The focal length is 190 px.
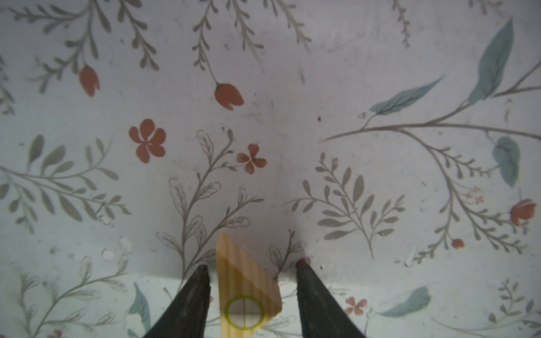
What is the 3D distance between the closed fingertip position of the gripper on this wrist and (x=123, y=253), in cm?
6.6

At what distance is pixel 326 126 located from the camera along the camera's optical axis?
0.081 meters

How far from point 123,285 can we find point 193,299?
0.056 meters

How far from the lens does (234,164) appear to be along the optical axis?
0.278ft

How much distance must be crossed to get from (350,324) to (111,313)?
12.2 centimetres

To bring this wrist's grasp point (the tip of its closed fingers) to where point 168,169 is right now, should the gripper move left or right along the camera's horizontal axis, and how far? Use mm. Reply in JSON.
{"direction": "left", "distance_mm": 38}

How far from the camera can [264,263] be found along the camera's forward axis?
0.096 m

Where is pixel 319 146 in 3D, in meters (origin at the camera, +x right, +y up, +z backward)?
(0.028, 0.009, -0.083)

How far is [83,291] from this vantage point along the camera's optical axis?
0.102 metres

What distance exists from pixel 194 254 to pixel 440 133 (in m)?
0.123

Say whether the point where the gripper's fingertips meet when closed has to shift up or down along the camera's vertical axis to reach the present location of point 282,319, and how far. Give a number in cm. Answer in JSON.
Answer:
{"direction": "down", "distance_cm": 2.7}

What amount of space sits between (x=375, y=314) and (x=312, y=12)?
0.458 ft

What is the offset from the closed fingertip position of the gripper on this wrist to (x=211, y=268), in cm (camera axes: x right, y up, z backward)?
(-2.1, 0.3, -0.3)

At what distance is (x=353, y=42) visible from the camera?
2.89 inches

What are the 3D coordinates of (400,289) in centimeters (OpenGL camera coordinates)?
(7.6, -5.9, -9.9)

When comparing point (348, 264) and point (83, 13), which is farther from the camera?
point (348, 264)

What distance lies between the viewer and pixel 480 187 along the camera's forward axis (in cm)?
8.6

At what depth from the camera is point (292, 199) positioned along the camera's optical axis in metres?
0.088

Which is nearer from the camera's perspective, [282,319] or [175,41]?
[175,41]

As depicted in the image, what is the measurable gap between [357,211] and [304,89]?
0.190 ft

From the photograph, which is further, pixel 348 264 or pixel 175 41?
pixel 348 264

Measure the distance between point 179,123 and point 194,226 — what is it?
46 millimetres

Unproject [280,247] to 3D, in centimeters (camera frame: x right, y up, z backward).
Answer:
(1.2, -3.7, -9.4)

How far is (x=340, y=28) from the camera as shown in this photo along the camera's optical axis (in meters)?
0.072

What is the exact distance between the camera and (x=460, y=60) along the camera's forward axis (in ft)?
0.244
